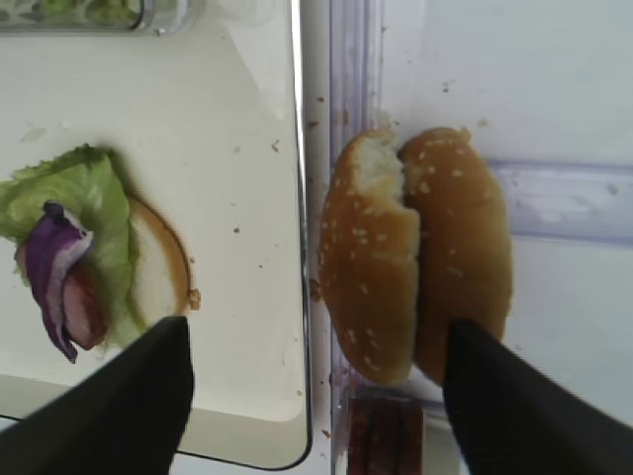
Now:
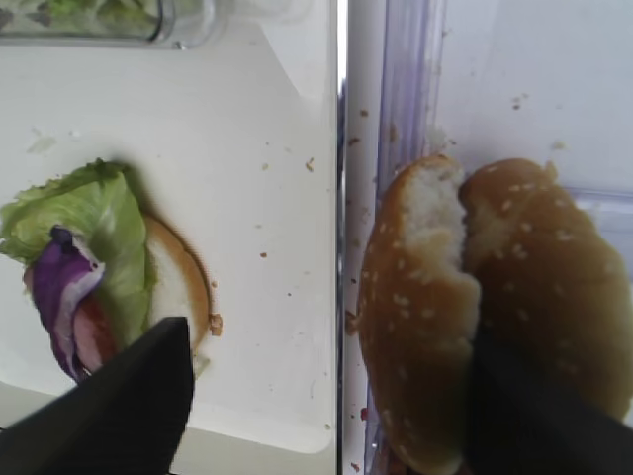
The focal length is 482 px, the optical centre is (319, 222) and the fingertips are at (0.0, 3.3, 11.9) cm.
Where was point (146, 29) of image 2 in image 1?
[129, 21]
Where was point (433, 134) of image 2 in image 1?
[380, 115]
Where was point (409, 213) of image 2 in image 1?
[359, 168]
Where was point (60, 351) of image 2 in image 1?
[50, 321]
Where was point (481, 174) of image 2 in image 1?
[412, 137]
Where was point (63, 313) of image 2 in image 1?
[54, 280]
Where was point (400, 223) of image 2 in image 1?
[352, 176]
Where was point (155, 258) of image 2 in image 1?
[138, 234]
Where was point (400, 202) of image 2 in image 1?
[351, 161]
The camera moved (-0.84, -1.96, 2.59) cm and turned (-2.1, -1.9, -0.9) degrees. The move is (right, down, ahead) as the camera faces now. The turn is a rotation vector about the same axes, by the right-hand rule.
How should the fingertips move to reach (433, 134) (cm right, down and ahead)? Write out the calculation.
In image 1: (380, 115)
Lens distortion: small
Without the rotation = (380, 115) rotated by (2.1, 1.9, 0.9) degrees = (399, 97)
Parallax in y = 97 − 134 = -37 px
Pixels from centre = 97 − 222 = -125 px
Depth = (focal length × move down − pixels from centre × move ahead) / parallax = (482 × (-1.96) − (-125) × 2.59) / (-37) = (-944.72 − (-323.75)) / (-37) = -620.97 / (-37) = 16.8 cm
Right of the camera = (x − centre x) × depth / focal length = (433 − 319) × 16.8 / 482 = 4.0 cm
Down from the camera = (y − centre y) × depth / focal length = (134 − 222) × 16.8 / 482 = -3.1 cm
Offset = (right, down, depth) − fingertips = (4.0, -3.1, 16.8) − (0.0, 3.3, 11.9) = (4.0, -6.4, 4.9) cm
Would the fingertips close on that exact spot? no
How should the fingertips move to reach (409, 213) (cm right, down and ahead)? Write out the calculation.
In image 1: (359, 168)
Lens distortion: small
Without the rotation = (359, 168) rotated by (2.1, 1.9, 0.9) degrees = (376, 151)
Parallax in y = 151 − 213 = -62 px
Pixels from centre = 151 − 222 = -71 px
Depth = (focal length × move down − pixels from centre × move ahead) / parallax = (482 × (-1.96) − (-71) × 2.59) / (-62) = (-944.72 − (-183.89)) / (-62) = -760.83 / (-62) = 12.3 cm
Right of the camera = (x − centre x) × depth / focal length = (409 − 319) × 12.3 / 482 = 2.3 cm
Down from the camera = (y − centre y) × depth / focal length = (213 − 222) × 12.3 / 482 = -0.2 cm
Offset = (right, down, depth) − fingertips = (2.3, -0.2, 12.3) − (0.0, 3.3, 11.9) = (2.3, -3.5, 0.4) cm
Would the fingertips close on that exact spot? no
